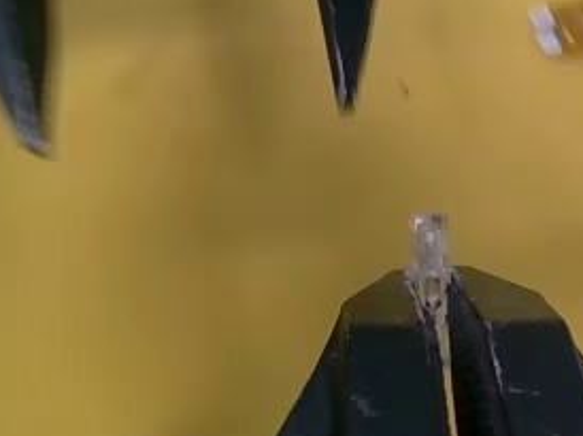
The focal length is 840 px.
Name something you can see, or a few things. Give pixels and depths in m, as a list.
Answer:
- small brown fuse (569,30): 0.246 m

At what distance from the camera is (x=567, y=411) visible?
67mm

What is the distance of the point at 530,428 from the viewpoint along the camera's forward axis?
0.07m

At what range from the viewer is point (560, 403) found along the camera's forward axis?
6.8cm

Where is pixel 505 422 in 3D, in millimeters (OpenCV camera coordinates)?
(17, 17, 67)

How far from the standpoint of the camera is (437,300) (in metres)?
0.09

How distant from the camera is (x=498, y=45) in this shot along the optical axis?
244mm

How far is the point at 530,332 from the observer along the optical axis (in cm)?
7.5

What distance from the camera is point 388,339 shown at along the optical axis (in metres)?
0.07

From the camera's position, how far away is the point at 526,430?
66 millimetres
